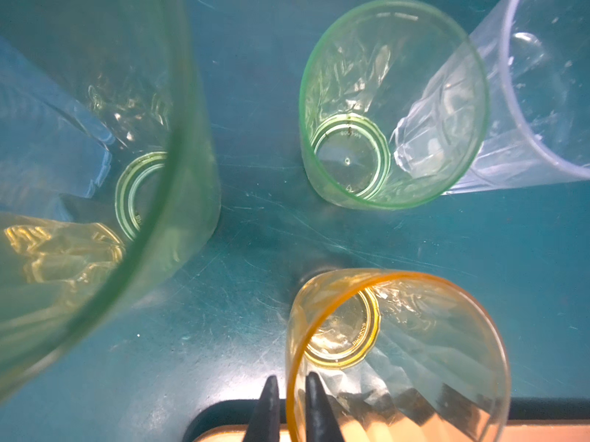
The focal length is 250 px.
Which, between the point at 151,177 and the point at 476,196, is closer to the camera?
the point at 151,177

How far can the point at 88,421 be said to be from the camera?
149 mm

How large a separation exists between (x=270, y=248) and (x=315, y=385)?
0.321 ft

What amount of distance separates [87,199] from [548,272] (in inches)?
13.24

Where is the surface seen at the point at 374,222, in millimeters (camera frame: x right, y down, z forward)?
(57, 2, 181)

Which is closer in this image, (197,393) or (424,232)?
(197,393)

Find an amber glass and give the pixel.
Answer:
(400, 344)

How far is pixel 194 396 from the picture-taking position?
6.24 inches

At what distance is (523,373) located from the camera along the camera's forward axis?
0.626ft

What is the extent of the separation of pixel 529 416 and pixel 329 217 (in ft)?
0.723

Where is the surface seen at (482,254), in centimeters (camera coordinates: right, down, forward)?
(14.3, 2.5, 19.0)

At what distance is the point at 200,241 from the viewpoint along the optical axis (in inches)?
6.43

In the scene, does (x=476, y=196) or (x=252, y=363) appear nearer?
(x=252, y=363)

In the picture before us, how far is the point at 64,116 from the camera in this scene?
0.154 metres

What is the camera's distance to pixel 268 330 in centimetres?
16.7

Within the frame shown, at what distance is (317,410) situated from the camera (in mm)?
70

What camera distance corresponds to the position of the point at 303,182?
0.175 m

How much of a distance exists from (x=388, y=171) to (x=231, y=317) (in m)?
0.145
